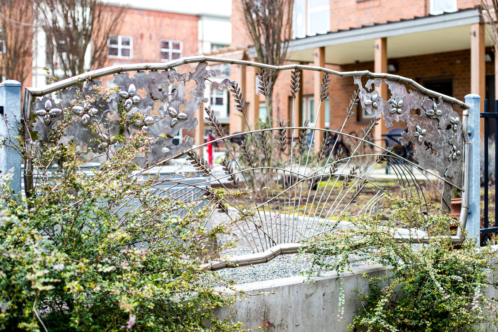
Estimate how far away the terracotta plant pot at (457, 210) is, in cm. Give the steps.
Edges: (458, 198), (458, 219)
True span ≈ 20.2 cm
Apparent span = 219 - 198 = 21 px
Focal length ≈ 480 px
Depth = focal length * true span / apparent span = 480 * 20.2 / 21 = 461.7 cm
